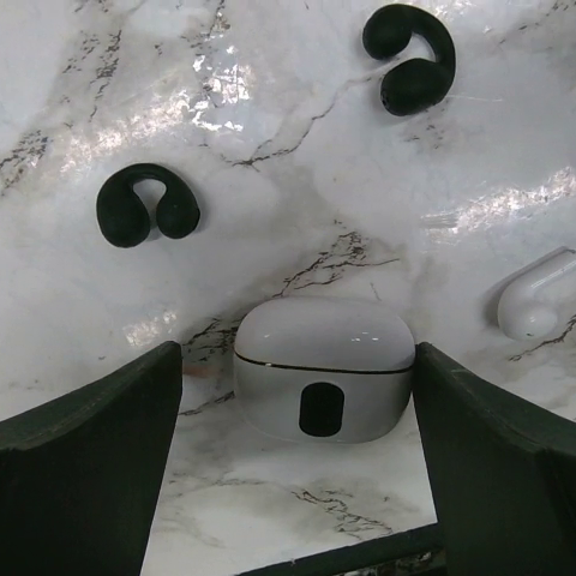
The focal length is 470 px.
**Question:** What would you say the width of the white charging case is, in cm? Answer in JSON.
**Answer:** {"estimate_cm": 5.0}

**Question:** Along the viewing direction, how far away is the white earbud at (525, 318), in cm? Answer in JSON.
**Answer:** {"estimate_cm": 13.9}

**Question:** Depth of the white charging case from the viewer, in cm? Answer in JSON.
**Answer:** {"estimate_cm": 13.1}

